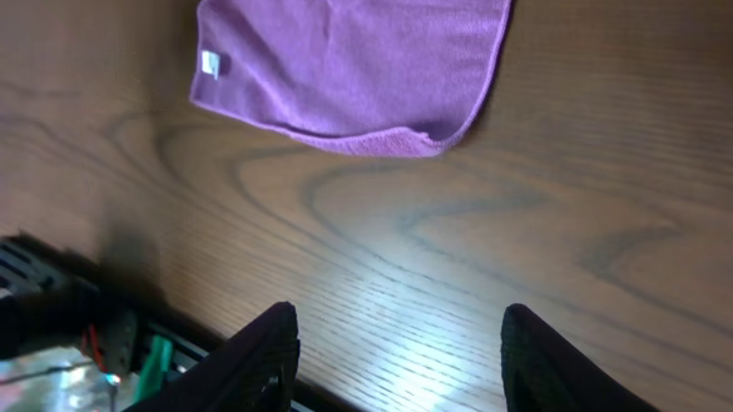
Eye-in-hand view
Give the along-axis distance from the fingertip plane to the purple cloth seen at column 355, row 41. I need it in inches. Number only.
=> 11.6
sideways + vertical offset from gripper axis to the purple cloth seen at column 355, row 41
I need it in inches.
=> left by 1.5, up by 1.5
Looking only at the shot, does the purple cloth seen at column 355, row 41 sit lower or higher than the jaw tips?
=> higher
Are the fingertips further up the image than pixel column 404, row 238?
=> no
